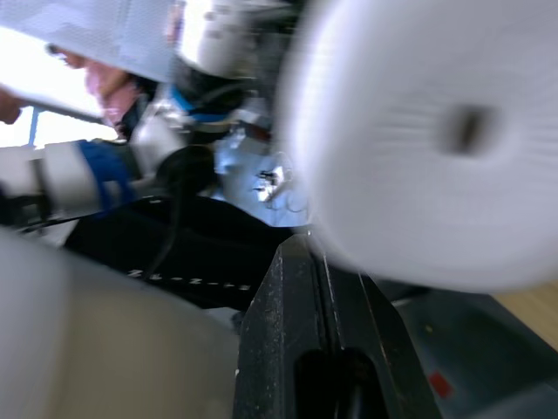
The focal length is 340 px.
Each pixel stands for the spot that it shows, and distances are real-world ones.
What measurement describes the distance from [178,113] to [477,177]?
10.28 inches

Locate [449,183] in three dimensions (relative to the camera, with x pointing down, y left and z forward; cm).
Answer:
(-0.4, -3.1, 6.1)

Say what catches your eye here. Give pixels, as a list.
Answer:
- heater (436, 131)

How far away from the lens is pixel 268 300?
0.069 metres

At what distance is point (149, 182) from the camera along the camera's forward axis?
1.000 feet

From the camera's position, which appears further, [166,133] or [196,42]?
[166,133]

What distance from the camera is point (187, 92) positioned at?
265 millimetres

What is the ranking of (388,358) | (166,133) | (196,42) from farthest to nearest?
(166,133) → (196,42) → (388,358)

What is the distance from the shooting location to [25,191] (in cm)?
25.0

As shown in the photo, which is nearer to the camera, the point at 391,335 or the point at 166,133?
the point at 391,335

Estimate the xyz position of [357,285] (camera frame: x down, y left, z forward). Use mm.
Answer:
(16, -17, 72)

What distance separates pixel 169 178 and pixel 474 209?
11.13 inches

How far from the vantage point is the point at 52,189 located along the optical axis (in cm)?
25.9

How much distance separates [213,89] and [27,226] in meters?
0.177

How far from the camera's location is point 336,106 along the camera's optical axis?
60 mm

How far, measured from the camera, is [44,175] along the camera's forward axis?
258mm

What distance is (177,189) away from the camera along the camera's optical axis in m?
0.316

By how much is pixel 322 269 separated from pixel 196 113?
235mm
